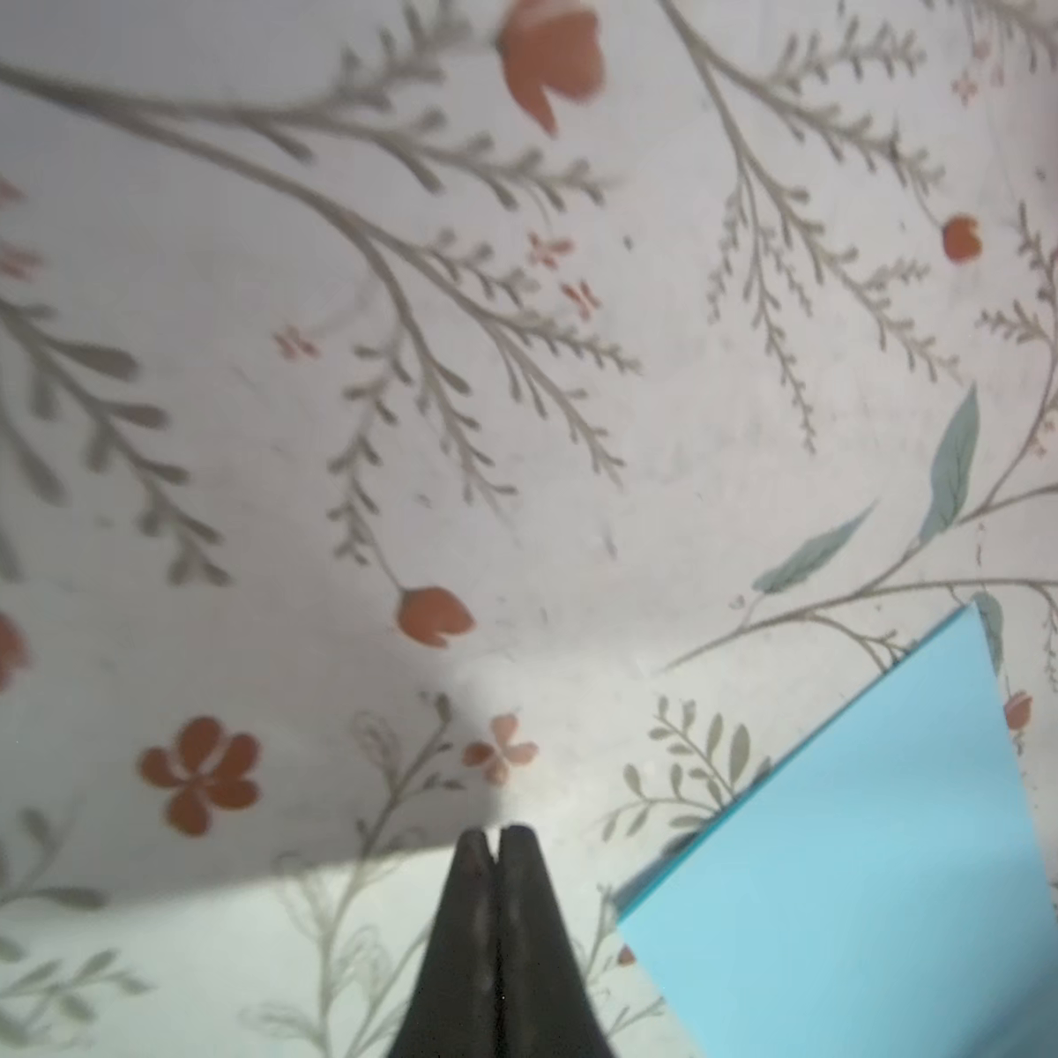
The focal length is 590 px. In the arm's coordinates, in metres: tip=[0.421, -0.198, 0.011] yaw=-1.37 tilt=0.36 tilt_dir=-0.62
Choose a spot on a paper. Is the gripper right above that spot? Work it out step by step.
Paper: pixel (848, 927)
Going straight down, the gripper lands at: (482, 826)
Offset right in the picture: about 0.089 m
Offset up in the picture: about -0.048 m
Picture right, in the arm's axes = (cos(yaw), sin(yaw)) = (cos(-1.37), sin(-1.37)) = (0.199, -0.980)
Picture up, in the arm's axes = (-sin(yaw), cos(yaw)) = (0.980, 0.199)
Move = offset right * picture right + offset up * picture up = 0.089 * (0.199, -0.980) + (-0.048) * (0.980, 0.199) = (-0.029, -0.097) m
Target = tip + move = (0.421, -0.198) + (-0.029, -0.097) = (0.392, -0.295) m
Distance to move = sqrt((-0.029)^2 + (-0.097)^2) = 0.101 m
Lined up (within 0.02 m)? 0.101 >= 0.02, so no
